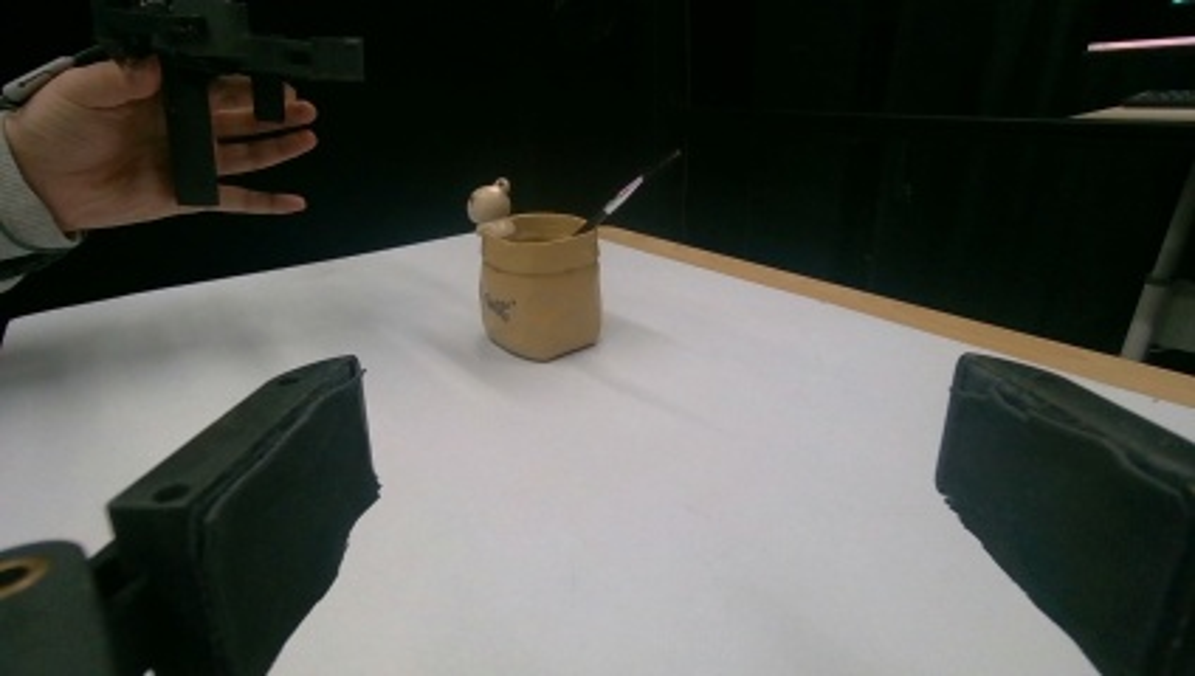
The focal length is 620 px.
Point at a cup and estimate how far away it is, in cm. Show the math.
Pixel: (542, 285)
Endpoints: (480, 287), (598, 287)
Size in the image = 598 - 480 = 118 px
Real size ≈ 7.5 cm
Depth = focal length × real size / size in the image = 620 × 7.5 / 118 = 39.4 cm
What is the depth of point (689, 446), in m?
0.296
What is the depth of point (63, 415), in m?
0.340
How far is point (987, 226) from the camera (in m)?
1.491
